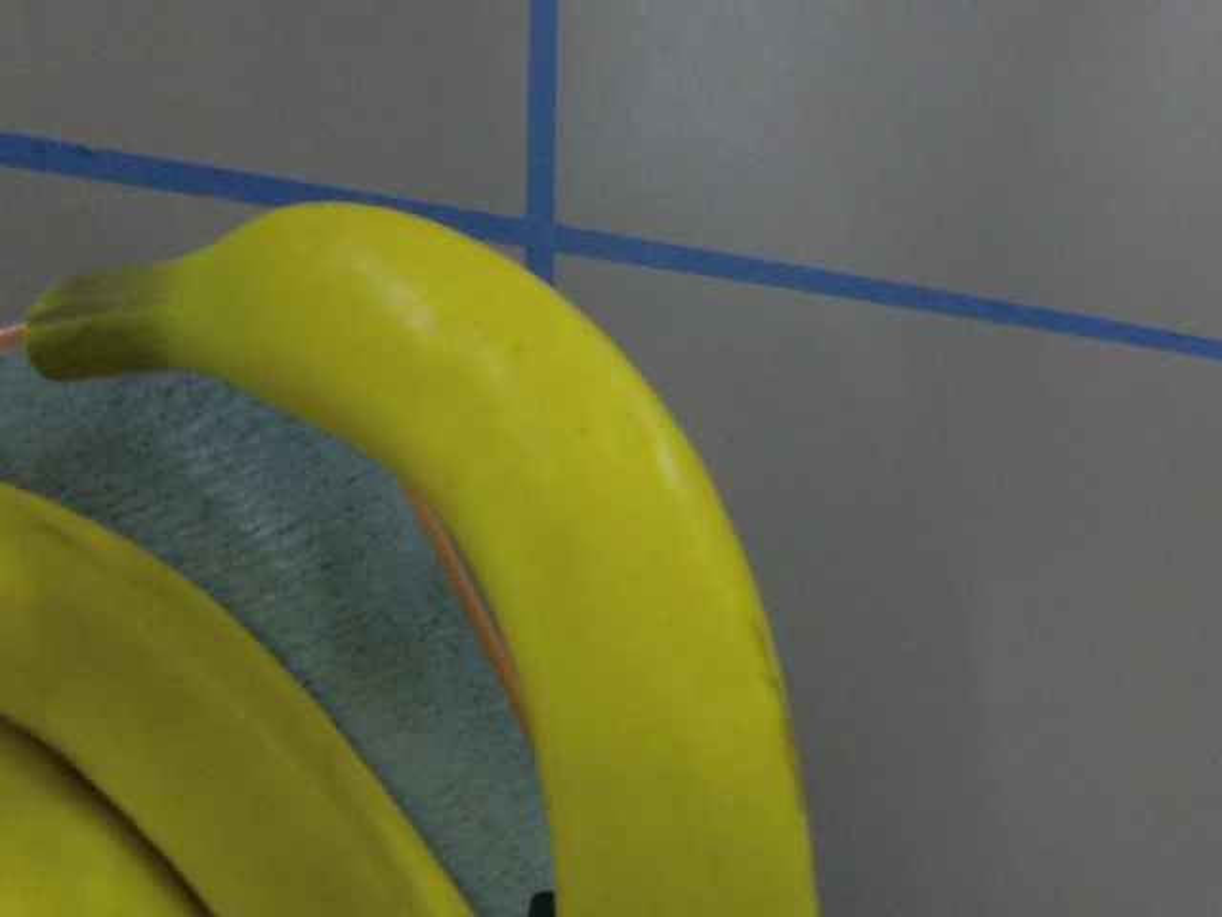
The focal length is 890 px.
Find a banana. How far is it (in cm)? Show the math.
Position in the image: (367, 319)
Edges: (216, 243), (812, 865)
Span in the image = √((812 - 216)² + (865 - 243)²) = 861 px
Real span ≈ 12.2 cm
Depth = focal length × real span / span in the image = 890 × 12.2 / 861 = 12.6 cm
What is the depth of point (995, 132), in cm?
38.9
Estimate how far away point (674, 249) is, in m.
0.318
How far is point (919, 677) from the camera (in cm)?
32.4
